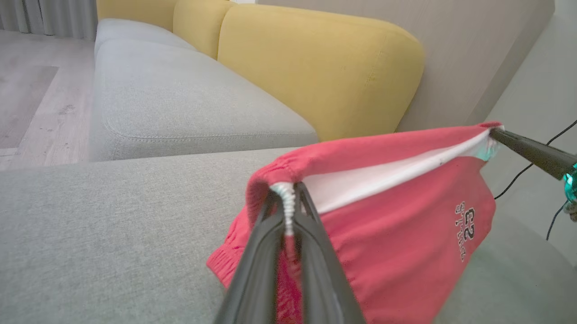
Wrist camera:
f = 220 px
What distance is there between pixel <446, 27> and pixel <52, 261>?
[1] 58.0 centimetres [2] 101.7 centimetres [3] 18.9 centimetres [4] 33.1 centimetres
2
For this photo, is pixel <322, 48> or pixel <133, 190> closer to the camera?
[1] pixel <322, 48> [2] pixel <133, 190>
2
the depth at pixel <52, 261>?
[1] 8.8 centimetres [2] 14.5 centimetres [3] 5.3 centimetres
2
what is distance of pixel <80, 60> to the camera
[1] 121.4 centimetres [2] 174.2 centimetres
2
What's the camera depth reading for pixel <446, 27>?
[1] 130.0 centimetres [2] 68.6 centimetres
2
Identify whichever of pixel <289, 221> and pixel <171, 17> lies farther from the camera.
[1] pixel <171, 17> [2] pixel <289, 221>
1
